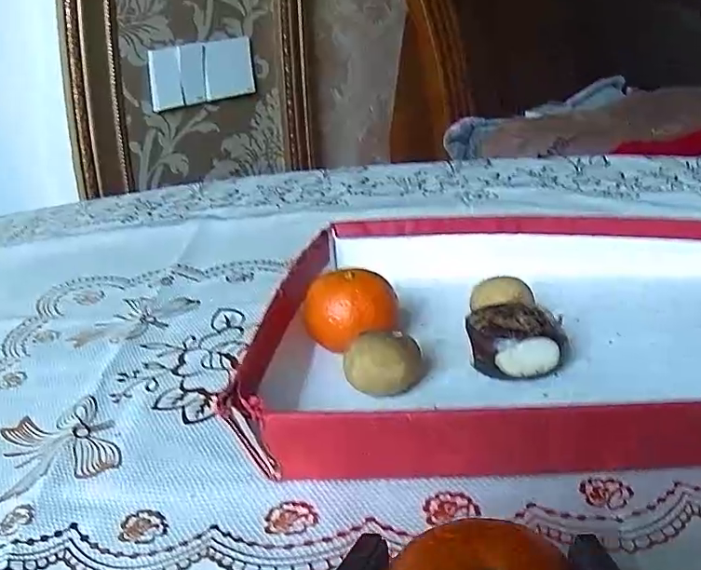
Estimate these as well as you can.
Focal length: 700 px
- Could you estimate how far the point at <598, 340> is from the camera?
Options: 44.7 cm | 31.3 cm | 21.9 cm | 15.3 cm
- 31.3 cm
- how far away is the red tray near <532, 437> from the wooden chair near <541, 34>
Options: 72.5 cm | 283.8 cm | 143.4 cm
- 143.4 cm
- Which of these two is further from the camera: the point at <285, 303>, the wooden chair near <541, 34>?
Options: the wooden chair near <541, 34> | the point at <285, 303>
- the wooden chair near <541, 34>
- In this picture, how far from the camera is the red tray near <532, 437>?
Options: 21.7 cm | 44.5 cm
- 21.7 cm
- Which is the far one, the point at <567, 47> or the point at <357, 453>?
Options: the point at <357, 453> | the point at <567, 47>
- the point at <567, 47>
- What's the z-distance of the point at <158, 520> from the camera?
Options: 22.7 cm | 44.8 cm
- 22.7 cm
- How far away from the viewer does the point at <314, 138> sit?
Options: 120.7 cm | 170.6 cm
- 120.7 cm
